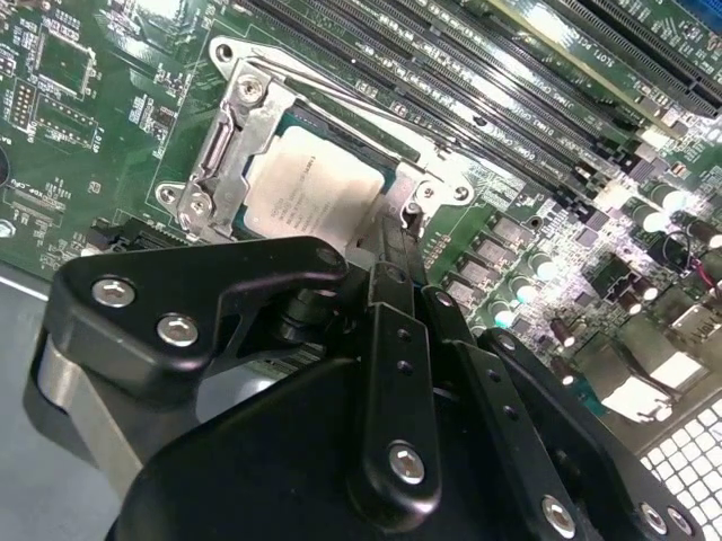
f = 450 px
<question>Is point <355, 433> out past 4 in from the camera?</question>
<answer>No</answer>
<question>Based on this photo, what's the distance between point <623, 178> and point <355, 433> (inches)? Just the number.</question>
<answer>5.1</answer>
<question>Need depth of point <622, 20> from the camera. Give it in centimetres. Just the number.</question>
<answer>13.1</answer>
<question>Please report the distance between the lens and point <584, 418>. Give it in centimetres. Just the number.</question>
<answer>10.0</answer>
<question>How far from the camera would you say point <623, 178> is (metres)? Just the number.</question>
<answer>0.147</answer>
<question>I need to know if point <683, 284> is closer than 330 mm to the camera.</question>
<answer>Yes</answer>
